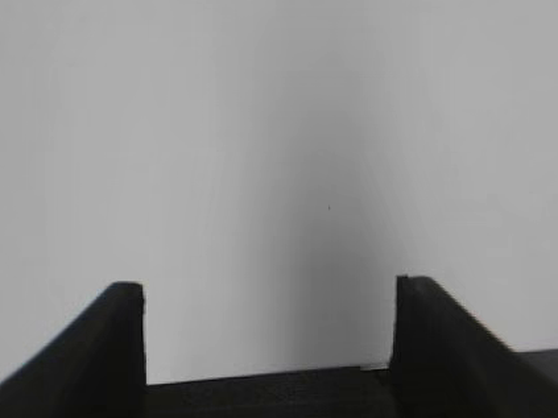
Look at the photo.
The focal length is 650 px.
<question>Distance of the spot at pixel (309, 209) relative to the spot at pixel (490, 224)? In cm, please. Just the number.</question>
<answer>10.2</answer>
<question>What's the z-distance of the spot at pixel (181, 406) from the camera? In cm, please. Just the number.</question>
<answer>107.6</answer>
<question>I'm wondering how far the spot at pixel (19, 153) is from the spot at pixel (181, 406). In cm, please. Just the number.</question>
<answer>79.3</answer>
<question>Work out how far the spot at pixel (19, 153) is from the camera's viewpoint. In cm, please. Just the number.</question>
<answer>36.7</answer>
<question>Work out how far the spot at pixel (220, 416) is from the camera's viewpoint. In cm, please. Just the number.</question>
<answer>107.1</answer>
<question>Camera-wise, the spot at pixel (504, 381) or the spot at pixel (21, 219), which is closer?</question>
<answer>spot at pixel (504, 381)</answer>
